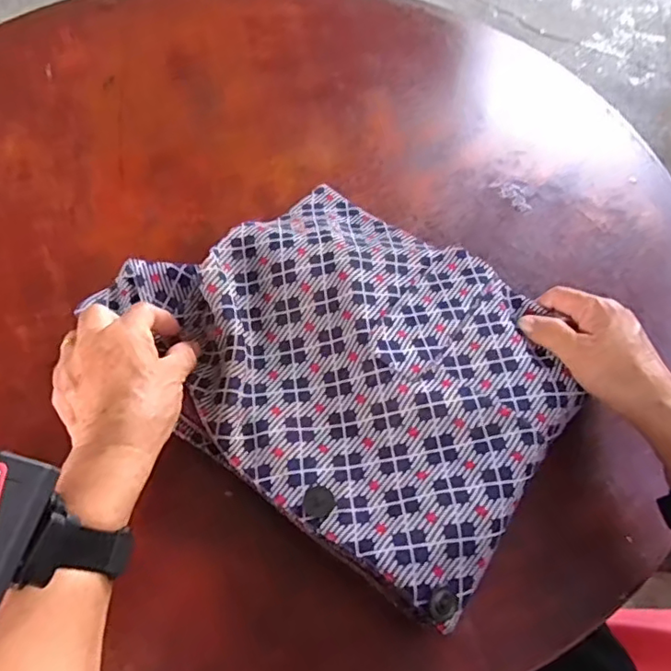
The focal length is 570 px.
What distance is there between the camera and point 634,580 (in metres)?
0.384

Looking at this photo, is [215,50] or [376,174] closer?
[376,174]

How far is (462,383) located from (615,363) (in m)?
0.102

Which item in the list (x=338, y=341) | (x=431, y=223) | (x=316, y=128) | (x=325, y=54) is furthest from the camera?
(x=325, y=54)

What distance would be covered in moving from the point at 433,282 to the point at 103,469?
0.273 m

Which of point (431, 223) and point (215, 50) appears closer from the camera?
point (431, 223)

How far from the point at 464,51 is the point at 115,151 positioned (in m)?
0.416

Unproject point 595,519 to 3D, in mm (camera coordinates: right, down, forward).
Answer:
(184, 130, 402)

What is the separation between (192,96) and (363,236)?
0.262 metres

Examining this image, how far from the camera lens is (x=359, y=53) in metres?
0.660

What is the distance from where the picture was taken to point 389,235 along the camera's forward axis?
483 millimetres

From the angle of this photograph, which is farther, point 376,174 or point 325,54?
point 325,54

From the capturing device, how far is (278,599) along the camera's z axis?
0.363 meters

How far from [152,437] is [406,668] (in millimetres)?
208

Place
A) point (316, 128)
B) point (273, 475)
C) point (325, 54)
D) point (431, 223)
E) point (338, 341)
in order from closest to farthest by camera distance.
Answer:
point (273, 475) < point (338, 341) < point (431, 223) < point (316, 128) < point (325, 54)

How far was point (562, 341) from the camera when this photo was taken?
40.7 centimetres

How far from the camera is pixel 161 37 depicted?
633mm

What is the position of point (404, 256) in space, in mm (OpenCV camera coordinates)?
(56, -64, 461)

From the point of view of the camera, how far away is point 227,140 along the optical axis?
0.566m

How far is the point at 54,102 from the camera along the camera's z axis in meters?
0.571

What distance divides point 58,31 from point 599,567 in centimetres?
73.5

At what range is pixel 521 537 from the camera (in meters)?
0.390

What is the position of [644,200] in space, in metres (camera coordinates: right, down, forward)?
(0.309, -0.135, 0.569)
